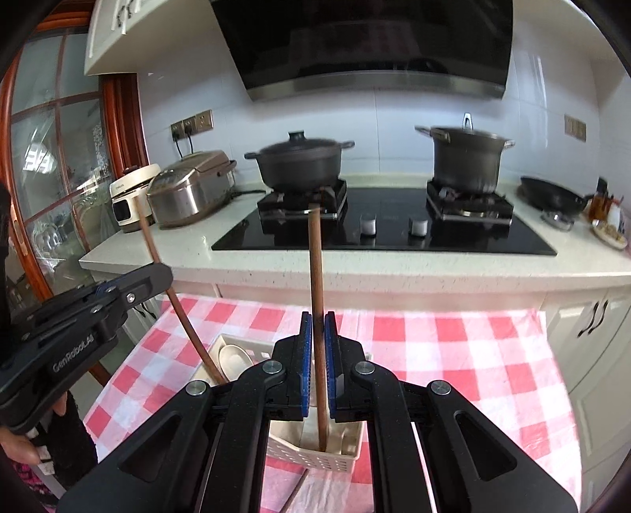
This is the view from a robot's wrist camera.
Taking depth into account, the pale spoon seen at (235, 359) and the basket seen at (316, 454) are 120 millimetres apart.
The vector from pixel (303, 349) to pixel (482, 388) has a length of 334 millimetres.
Out of the pale spoon seen at (235, 359) and the basket seen at (316, 454), closest to the camera is the basket.
The camera's distance to pixel (303, 349) comes out to 89 millimetres.
Depth-wise, of pixel (204, 405) and pixel (482, 388), the nearer is pixel (204, 405).
Pixel (159, 100) has a depth from the camera of 830 millimetres.
Pixel (495, 401) appears at a camera distance of 231 millimetres.
The range from the camera to pixel (284, 191) is 620 millimetres.
